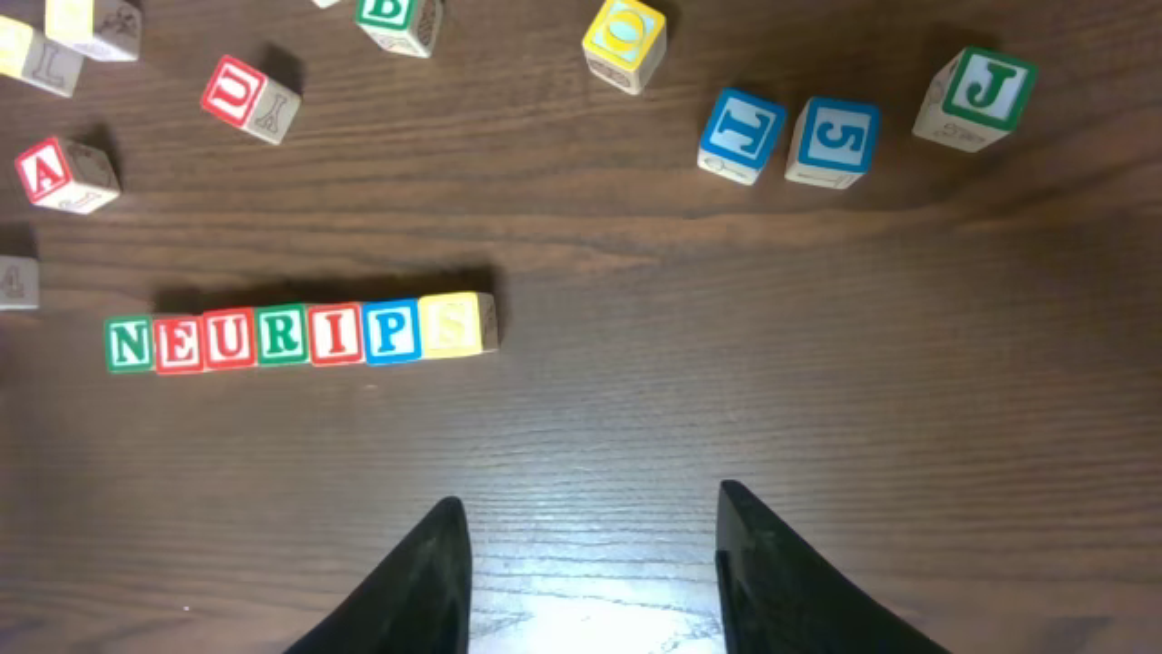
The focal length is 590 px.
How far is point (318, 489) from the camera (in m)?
0.328
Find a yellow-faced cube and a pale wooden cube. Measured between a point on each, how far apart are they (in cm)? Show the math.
Yellow-faced cube: pixel (458, 315), depth ≈ 28.3 cm
Pale wooden cube: pixel (66, 173), depth ≈ 31.9 cm
Gap across the image ≈ 23.6 cm
Depth gap = 31.9 − 28.3 = 3.6 cm
Straight-line distance = √(gap across the image² + depth gap²) = √(23.6² + 3.6²) = 23.9 cm
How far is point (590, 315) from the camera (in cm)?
30.4
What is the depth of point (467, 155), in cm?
31.4
